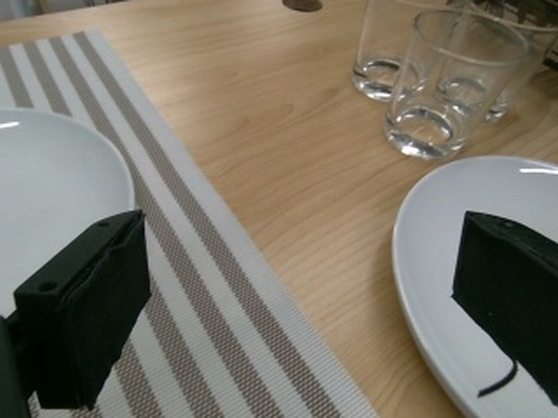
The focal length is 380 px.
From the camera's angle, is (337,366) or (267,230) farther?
(267,230)

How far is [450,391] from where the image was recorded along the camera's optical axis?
6.40 inches

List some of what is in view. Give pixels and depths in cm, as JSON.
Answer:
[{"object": "mat", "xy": [187, 262], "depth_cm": 21.5}]

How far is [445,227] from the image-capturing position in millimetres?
236

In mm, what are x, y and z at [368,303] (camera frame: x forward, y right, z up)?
(211, 50, -53)

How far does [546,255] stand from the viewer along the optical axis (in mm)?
68

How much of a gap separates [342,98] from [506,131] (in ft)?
0.462

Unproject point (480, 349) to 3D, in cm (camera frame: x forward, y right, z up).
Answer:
(19.4, 10.2, -7.1)

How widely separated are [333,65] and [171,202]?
222 millimetres

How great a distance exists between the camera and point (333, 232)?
24.0cm

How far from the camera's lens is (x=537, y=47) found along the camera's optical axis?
0.885 ft

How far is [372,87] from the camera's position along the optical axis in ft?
1.095

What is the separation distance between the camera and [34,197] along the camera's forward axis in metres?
0.232

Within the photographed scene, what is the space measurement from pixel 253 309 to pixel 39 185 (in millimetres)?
161

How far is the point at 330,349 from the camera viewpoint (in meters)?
0.192

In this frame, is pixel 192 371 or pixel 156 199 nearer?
pixel 192 371

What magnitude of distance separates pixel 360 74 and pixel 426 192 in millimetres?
149
